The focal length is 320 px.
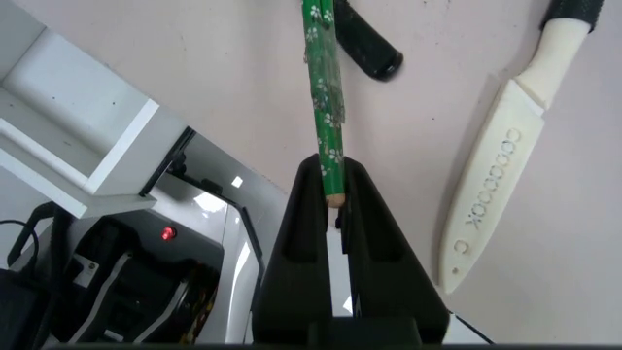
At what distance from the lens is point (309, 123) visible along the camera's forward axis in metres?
0.253

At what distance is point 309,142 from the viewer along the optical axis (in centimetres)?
25.0

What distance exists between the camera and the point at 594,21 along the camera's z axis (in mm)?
235

